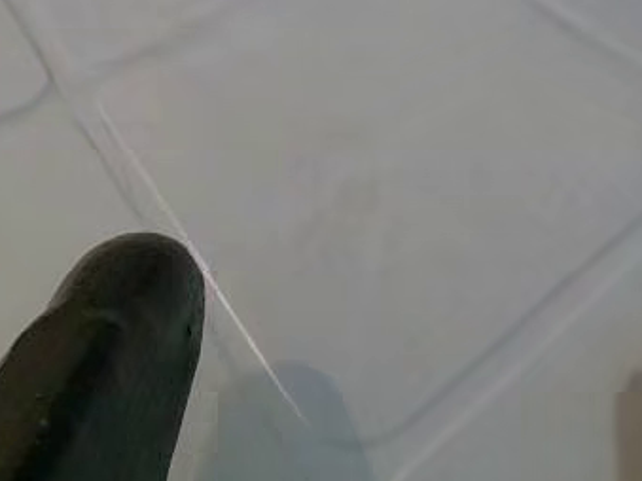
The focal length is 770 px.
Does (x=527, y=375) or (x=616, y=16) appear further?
(x=616, y=16)

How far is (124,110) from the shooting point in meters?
0.161

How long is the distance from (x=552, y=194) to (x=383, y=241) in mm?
33

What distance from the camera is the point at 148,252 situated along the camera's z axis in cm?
9.7

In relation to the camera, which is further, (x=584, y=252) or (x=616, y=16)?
(x=616, y=16)

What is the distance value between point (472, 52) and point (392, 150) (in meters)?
0.037

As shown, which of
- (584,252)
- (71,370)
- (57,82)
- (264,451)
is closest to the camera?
(71,370)

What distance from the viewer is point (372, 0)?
0.603 feet

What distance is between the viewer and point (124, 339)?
78 millimetres

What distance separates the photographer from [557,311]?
0.120m

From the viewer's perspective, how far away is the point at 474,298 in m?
0.124

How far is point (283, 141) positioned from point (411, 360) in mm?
56

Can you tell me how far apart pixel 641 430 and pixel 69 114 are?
4.80 inches

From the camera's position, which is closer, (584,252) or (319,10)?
(584,252)

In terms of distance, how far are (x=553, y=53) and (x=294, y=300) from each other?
0.085 meters

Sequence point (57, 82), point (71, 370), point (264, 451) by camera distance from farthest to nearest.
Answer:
point (57, 82) > point (264, 451) > point (71, 370)

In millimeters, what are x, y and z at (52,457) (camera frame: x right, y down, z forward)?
(-21, 17, 64)

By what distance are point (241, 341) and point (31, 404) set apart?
0.055 meters

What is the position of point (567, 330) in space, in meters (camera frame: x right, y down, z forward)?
(0.039, 0.014, 0.118)

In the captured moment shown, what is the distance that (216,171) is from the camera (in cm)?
14.7

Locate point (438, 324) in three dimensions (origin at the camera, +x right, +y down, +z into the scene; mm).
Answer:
(19, 13, 121)

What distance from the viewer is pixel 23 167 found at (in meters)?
0.151

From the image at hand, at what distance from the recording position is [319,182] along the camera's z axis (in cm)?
14.4
